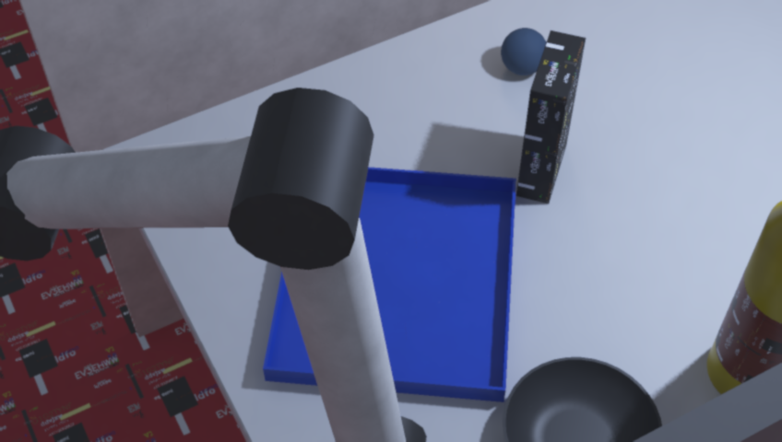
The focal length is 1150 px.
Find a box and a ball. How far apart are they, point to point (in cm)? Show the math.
Box: pixel (550, 115), depth ≈ 116.3 cm
Ball: pixel (523, 51), depth ≈ 134.9 cm
Offset across the image ≈ 9.3 cm
Depth offset = 134.9 - 116.3 = 18.6 cm
Total distance = √(offset across the image² + depth offset²) = √(9.3² + 18.6²) = 20.8 cm
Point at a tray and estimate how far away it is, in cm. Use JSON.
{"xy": [427, 284], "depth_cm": 120.9}
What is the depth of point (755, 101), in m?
1.365
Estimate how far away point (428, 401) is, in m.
1.131
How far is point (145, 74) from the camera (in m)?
1.603
